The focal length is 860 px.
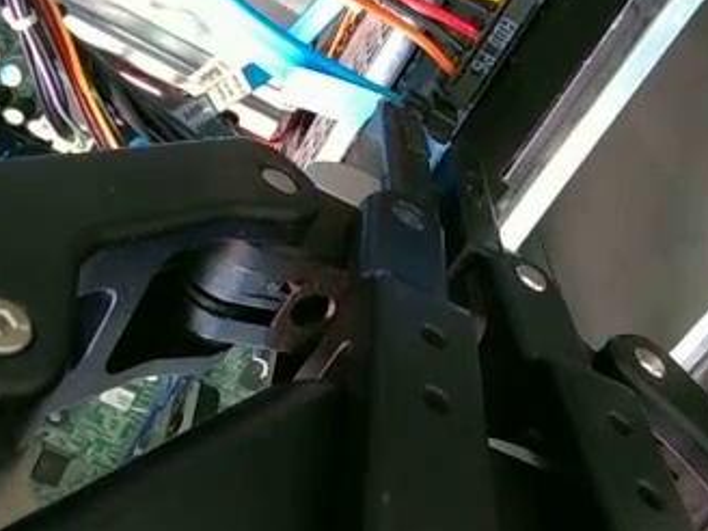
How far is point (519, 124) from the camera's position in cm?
16.3

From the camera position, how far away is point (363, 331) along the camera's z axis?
0.303 ft

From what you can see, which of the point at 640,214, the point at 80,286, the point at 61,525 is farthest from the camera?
the point at 640,214

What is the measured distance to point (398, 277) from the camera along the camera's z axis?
0.104 metres

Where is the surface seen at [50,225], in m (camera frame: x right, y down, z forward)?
(-0.030, -0.004, 0.085)

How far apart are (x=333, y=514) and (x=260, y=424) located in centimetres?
1.2

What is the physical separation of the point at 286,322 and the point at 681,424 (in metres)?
0.051

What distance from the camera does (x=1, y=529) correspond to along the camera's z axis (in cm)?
6.5

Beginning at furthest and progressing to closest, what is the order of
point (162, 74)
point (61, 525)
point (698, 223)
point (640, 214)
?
point (162, 74) → point (640, 214) → point (698, 223) → point (61, 525)

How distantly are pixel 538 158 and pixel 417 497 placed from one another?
0.108 metres

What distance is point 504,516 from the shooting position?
0.279 ft

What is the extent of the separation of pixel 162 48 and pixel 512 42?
19.3 centimetres

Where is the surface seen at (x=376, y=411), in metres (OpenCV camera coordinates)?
(0.002, 0.013, 0.079)

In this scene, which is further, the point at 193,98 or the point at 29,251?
the point at 193,98

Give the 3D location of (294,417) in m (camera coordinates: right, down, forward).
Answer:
(-0.006, 0.015, 0.084)

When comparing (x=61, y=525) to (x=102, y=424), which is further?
(x=102, y=424)

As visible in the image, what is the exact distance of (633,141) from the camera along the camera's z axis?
27.4cm

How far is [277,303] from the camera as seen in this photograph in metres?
0.113

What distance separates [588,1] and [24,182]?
0.105 metres

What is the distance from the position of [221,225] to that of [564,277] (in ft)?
0.649

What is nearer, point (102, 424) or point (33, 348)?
point (33, 348)

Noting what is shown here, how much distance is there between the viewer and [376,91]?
0.540ft

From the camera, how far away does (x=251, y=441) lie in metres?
0.079
